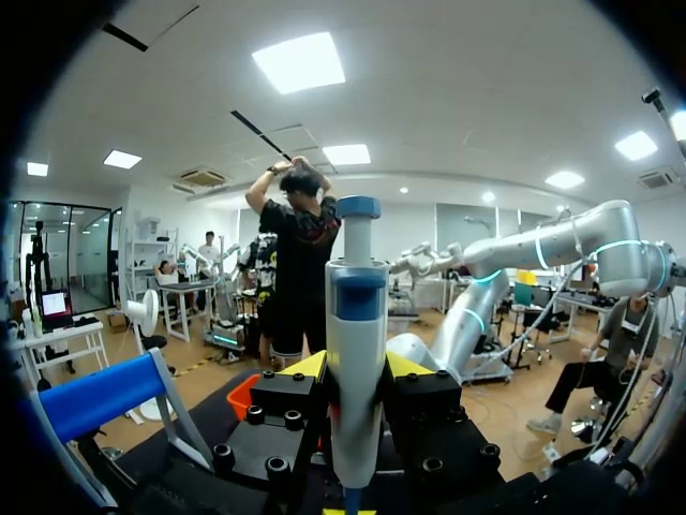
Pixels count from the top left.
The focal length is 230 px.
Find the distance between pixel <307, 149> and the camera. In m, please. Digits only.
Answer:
2.75
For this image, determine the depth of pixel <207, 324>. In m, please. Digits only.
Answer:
2.89
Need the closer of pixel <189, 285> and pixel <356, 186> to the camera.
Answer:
pixel <189, 285>
